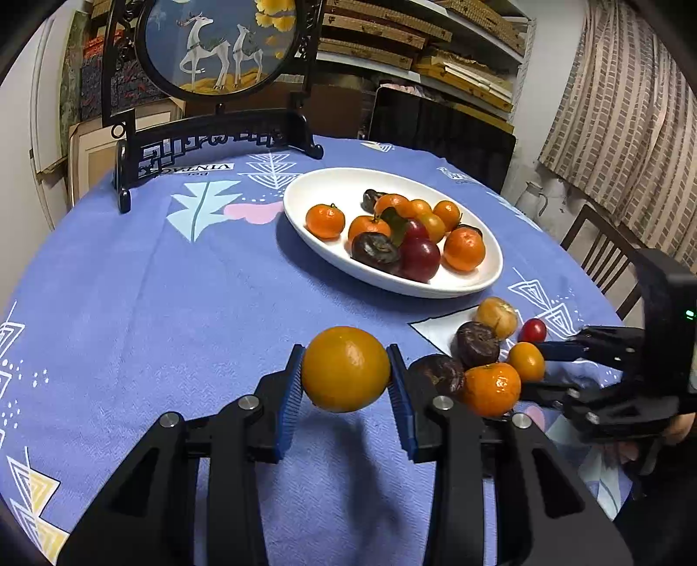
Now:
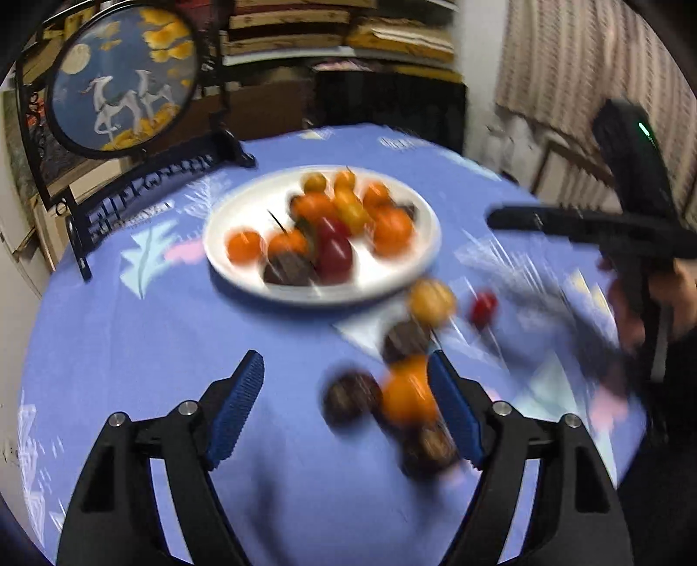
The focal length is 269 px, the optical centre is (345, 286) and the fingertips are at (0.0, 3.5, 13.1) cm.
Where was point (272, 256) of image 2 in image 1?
[365, 236]
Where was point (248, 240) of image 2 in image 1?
[334, 215]
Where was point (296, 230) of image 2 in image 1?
[382, 221]
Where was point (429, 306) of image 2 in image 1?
[500, 319]
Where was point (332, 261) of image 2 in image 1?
[420, 257]
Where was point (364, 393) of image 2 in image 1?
[457, 379]
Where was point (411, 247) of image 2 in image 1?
[477, 267]
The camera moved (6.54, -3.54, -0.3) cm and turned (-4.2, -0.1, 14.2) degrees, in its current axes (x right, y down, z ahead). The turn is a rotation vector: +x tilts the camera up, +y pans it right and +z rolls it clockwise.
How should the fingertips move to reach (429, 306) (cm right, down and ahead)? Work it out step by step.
In image 1: (500, 319)
Lens distortion: too large to triangulate
Estimated depth ≈ 20.0 cm
Right of the camera ≈ 6.5 cm
Down from the camera ≈ 1.5 cm
Offset = (right, down, depth) - fingertips = (6.5, 1.5, 20.0) - (0.0, 3.5, 13.1) = (6.5, -2.0, 6.9) cm
If I closed now, would that point be between the fingertips? no
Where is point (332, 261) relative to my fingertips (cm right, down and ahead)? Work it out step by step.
In image 1: (420, 257)
Lens distortion: small
With the camera's turn undone = (420, 257) rotated by (4.2, 0.1, -14.2) degrees = (410, 219)
Parallax in x = 410 - 332 = 78 px
Pixels from centre = 410 - 345 = 65 px
Depth = (focal length × move right - pixels from centre × move ahead) / parallax = (269 × 6.54 - 65 × (-0.3)) / 78 = (1759.26 - (-19.5)) / 78 = 1778.76 / 78 = 22.8 cm
Right of the camera = (x - centre x) × depth / focal length = (332 - 345) × 22.8 / 269 = -1.1 cm
Down from the camera = (y - centre y) × depth / focal length = (261 - 286) × 22.8 / 269 = -2.1 cm
Offset = (right, down, depth) - fingertips = (-1.1, -2.1, 22.8) - (0.0, 3.5, 13.1) = (-1.1, -5.6, 9.7) cm
If I closed now, would that point be between the fingertips? no
